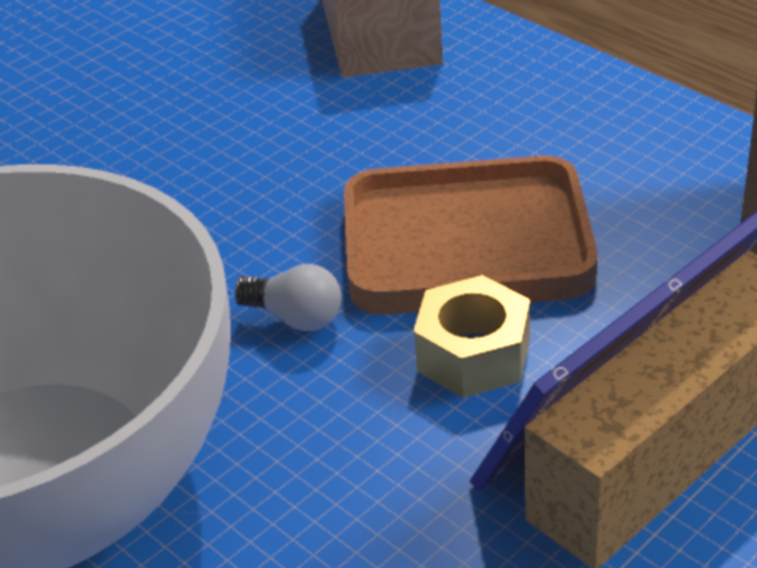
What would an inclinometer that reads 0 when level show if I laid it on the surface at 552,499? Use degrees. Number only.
90
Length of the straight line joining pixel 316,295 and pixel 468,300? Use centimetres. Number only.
5.6
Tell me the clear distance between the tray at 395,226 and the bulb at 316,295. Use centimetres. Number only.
0.6
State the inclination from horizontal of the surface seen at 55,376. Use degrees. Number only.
43
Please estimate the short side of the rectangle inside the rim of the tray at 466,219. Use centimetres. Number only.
7.1
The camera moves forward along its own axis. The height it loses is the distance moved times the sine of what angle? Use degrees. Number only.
41
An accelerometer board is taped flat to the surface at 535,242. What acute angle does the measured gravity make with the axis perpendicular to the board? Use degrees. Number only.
0
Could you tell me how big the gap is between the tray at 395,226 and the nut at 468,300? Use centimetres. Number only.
0.6
